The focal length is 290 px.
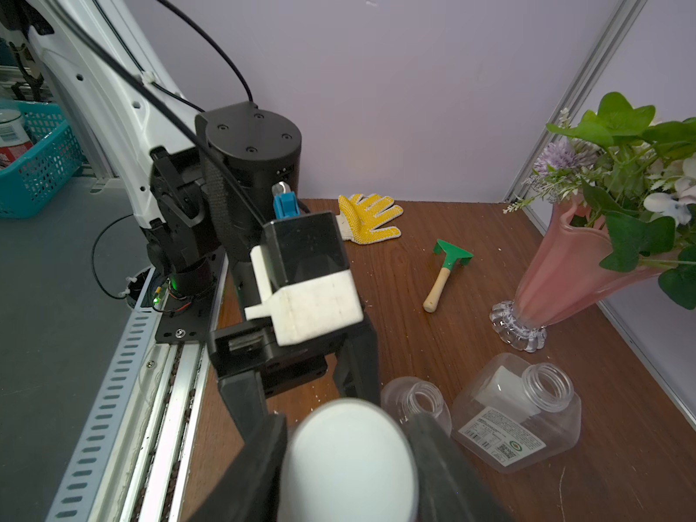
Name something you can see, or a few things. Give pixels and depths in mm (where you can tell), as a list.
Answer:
- white label (491, 431): 334 mm
- white cap (349, 457): 82 mm
- clear square bottle (518, 425)

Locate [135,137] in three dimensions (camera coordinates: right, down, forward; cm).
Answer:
(-19.6, -10.6, 26.0)

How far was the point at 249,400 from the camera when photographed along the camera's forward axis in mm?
155

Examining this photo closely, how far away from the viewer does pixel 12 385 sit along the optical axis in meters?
0.358

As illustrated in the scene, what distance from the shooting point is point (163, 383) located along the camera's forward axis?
38.7 centimetres

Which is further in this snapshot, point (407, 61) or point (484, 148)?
point (484, 148)

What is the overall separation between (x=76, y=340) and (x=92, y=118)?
30.3 centimetres

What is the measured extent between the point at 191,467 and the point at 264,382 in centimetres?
25.2

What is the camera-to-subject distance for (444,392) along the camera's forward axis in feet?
1.434

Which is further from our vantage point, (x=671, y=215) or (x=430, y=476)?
(x=671, y=215)

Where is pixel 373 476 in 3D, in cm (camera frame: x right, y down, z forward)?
(0.7, 5.5, 8.0)

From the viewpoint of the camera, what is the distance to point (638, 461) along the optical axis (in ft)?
1.355

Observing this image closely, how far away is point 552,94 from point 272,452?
82.0 centimetres

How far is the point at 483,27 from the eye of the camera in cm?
55.0

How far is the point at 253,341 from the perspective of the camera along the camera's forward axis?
163mm

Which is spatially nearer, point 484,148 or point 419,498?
point 419,498

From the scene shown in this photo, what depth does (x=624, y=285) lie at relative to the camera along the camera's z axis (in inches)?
14.57

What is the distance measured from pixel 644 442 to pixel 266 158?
0.613m
